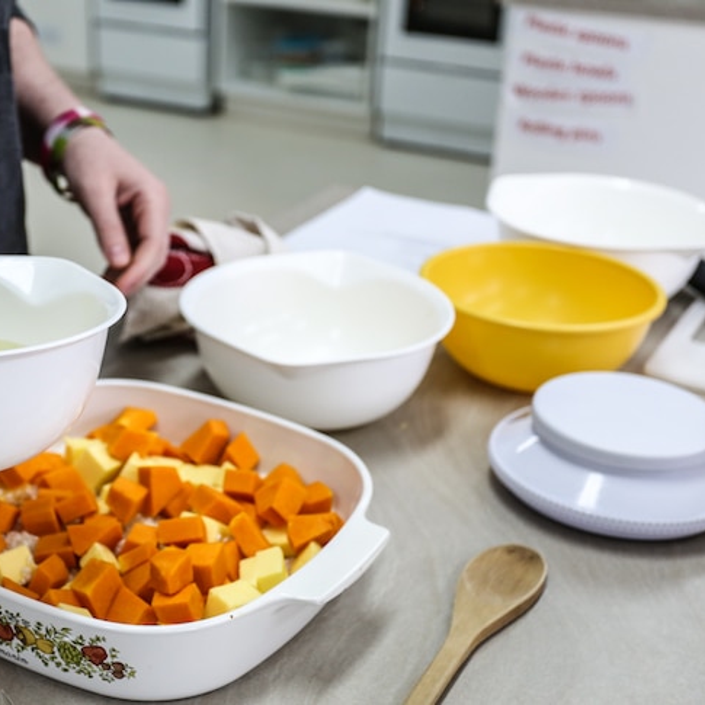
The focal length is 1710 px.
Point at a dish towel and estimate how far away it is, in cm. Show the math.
Location: (188, 265)
Edges: (121, 335), (253, 215)
Apparent span = √((253 - 121)² + (335 - 215)²) = 178 px
Real span ≈ 14.3 cm
Distance = focal length × real span / apparent span = 1710 × 14.3 / 178 = 137.4 cm
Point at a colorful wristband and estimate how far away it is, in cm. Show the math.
Location: (60, 144)
Edges: (48, 180), (82, 106)
Apparent span = √((82 - 48)² + (180 - 106)²) = 81 px
Real span ≈ 6.6 cm
Distance = focal length × real span / apparent span = 1710 × 6.6 / 81 = 139.3 cm
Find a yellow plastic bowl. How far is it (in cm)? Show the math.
Location: (542, 311)
Edges: (423, 276), (659, 314)
Apparent span = √((659 - 423)² + (314 - 276)²) = 239 px
Real span ≈ 18.9 cm
Distance = focal length × real span / apparent span = 1710 × 18.9 / 239 = 135.2 cm
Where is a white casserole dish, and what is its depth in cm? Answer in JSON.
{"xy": [119, 641], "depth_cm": 97.9}
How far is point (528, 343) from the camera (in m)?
1.267
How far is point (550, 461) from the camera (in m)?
1.175
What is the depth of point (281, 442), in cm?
116.0
